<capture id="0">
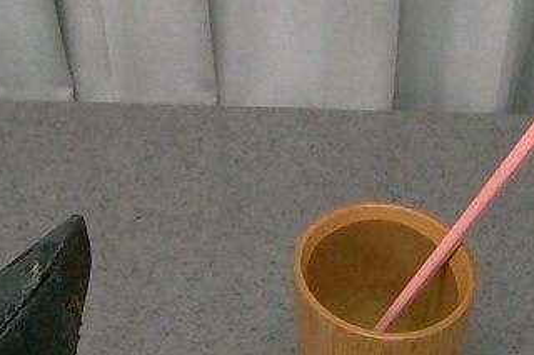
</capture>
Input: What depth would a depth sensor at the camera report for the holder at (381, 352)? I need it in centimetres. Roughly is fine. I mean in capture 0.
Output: 27 cm.
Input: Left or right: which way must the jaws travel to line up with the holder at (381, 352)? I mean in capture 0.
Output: Right.
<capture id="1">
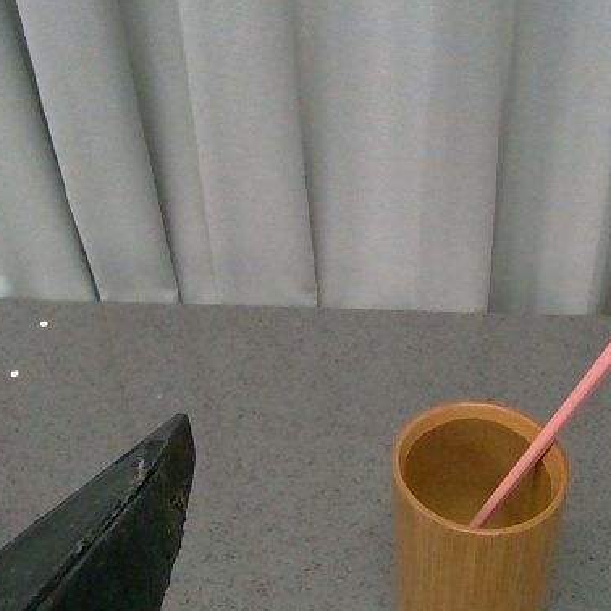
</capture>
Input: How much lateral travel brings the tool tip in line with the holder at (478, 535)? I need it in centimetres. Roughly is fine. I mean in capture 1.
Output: 3 cm right.
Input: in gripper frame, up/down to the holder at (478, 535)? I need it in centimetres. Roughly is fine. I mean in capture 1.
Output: 16 cm down.
